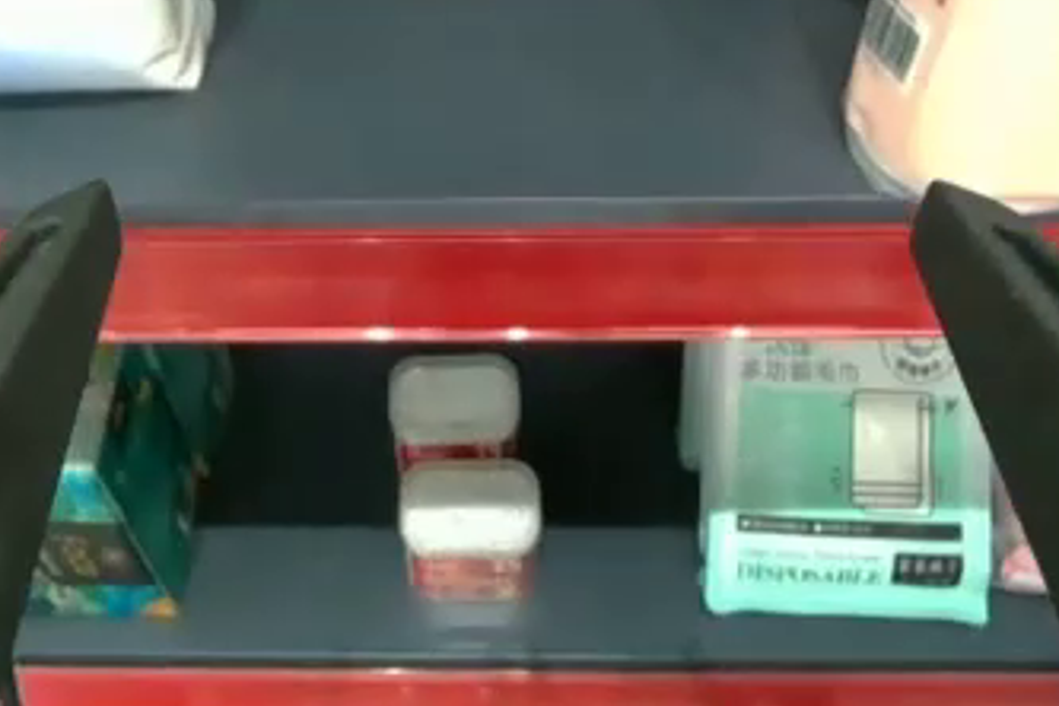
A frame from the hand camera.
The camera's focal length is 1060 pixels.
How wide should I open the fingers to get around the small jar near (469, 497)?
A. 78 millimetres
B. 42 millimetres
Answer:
A. 78 millimetres
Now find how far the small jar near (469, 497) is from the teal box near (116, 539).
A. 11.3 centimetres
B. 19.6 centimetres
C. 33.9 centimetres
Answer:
B. 19.6 centimetres
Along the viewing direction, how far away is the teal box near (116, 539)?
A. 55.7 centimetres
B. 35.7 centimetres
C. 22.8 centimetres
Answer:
A. 55.7 centimetres
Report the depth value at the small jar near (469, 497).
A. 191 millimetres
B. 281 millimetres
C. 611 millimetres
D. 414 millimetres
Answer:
C. 611 millimetres
